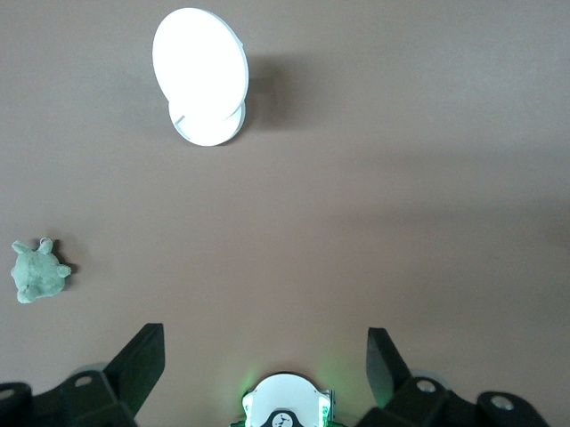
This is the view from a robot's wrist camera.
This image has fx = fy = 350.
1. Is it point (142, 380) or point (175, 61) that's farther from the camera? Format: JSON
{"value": "point (175, 61)"}
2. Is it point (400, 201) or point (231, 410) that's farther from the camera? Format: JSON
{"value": "point (231, 410)"}
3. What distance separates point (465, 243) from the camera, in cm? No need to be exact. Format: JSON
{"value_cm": 63}
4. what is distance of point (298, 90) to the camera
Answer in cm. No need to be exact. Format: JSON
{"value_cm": 56}
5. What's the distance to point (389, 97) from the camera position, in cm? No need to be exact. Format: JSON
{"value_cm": 56}
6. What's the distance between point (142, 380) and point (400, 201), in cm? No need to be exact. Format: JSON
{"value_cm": 55}
